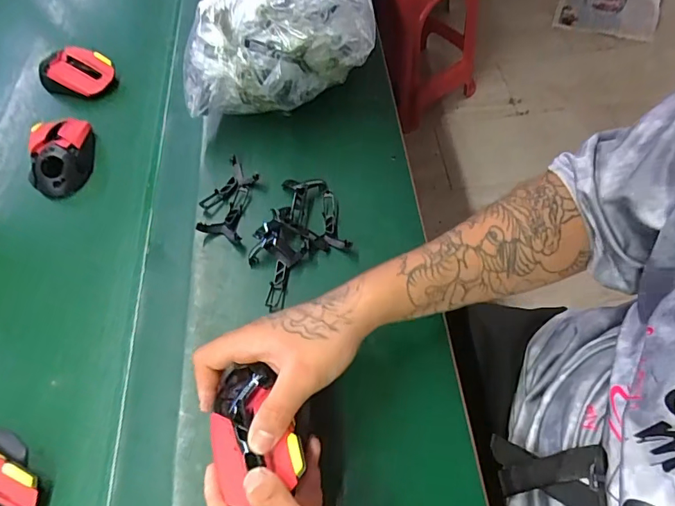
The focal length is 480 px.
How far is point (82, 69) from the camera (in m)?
0.630
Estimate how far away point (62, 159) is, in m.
0.554
